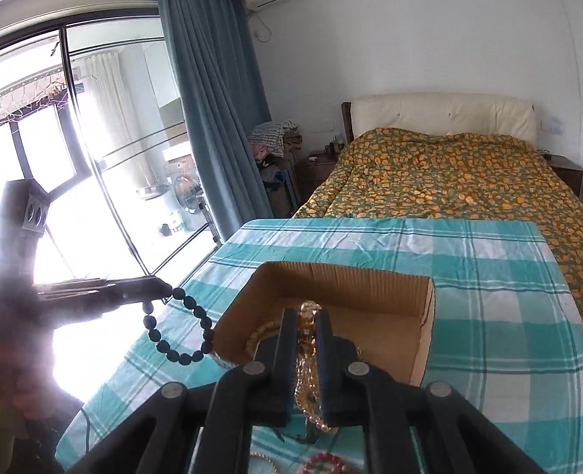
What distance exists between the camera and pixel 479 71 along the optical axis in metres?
1.488

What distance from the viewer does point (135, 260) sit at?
161.3cm

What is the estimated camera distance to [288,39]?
204.1 centimetres

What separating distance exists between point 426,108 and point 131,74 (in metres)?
3.179

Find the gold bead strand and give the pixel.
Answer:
(306,373)

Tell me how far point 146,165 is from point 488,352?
3.458 meters

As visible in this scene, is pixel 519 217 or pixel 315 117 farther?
pixel 315 117

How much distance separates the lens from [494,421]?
19.8 cm

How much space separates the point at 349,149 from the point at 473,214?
4.040 feet

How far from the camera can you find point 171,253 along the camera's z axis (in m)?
1.918

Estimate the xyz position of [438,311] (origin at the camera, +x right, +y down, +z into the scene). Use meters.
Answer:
(0.246, 0.125, 0.386)

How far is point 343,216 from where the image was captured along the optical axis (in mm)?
1350

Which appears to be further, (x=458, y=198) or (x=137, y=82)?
(x=137, y=82)

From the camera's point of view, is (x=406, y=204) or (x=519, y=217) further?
(x=406, y=204)

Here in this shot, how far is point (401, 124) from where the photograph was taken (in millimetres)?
1913

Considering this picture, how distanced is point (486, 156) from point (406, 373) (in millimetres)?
1895

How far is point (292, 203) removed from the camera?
260.3 centimetres

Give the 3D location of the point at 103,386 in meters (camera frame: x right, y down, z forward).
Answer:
(-0.403, 0.309, 0.388)
